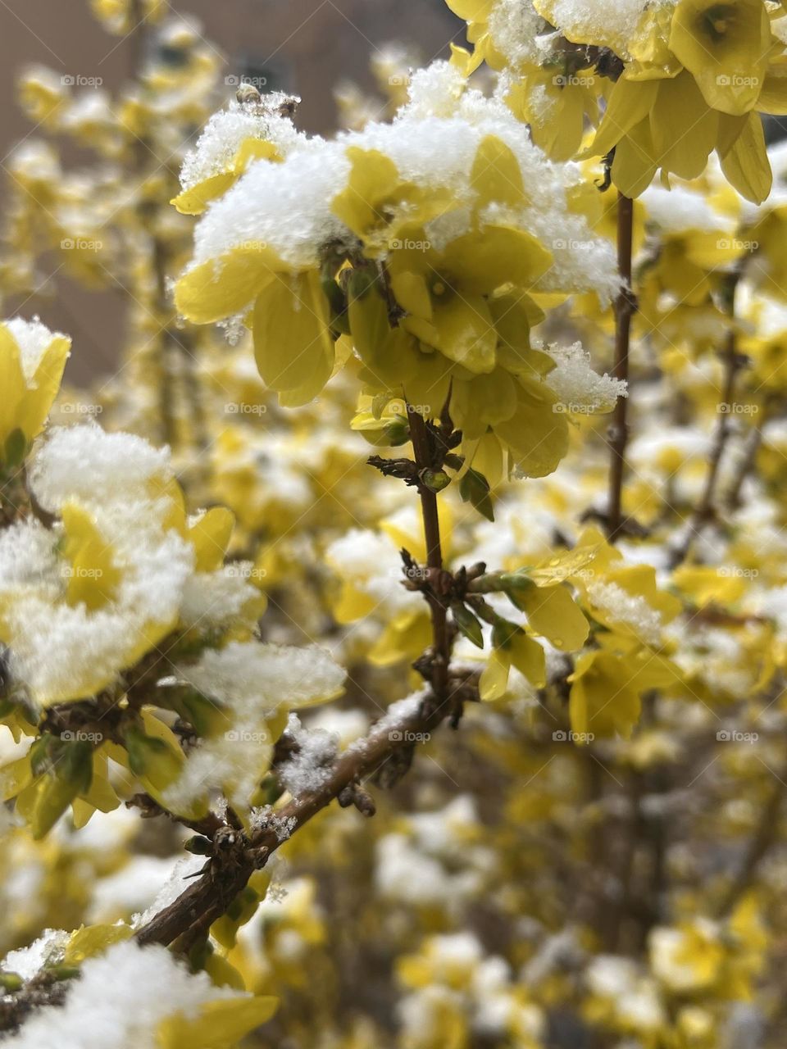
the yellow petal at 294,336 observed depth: 14.2 centimeters
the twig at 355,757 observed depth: 17.6 centimeters
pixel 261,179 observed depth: 13.5 centimeters
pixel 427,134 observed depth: 13.6 centimeters
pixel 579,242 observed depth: 14.5 centimeters
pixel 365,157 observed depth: 13.0 centimeters
